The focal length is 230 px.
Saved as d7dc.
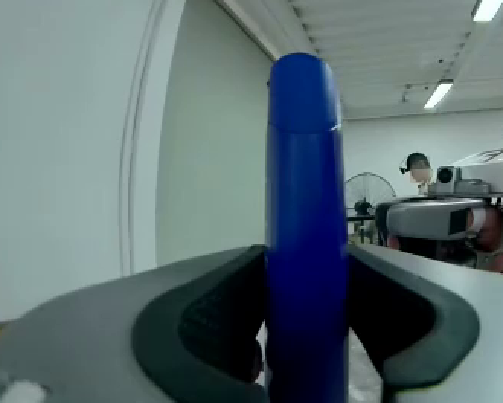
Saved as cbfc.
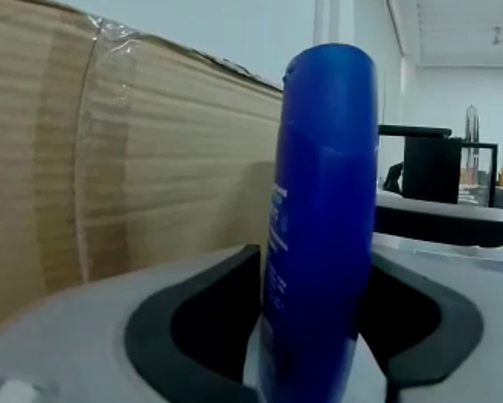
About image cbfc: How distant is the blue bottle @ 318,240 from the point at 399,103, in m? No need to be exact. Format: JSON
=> {"answer_m": 3.9}
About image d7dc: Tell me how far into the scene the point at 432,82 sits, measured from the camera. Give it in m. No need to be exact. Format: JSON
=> {"answer_m": 2.6}
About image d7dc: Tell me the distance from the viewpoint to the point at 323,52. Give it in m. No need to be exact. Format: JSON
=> {"answer_m": 2.3}
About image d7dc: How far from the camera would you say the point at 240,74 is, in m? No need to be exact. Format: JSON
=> {"answer_m": 1.6}
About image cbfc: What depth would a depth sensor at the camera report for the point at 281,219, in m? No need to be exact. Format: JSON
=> {"answer_m": 0.1}
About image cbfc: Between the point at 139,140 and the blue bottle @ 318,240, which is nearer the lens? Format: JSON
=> {"answer": "blue bottle @ 318,240"}
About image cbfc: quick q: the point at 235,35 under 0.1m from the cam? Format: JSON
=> {"answer": false}
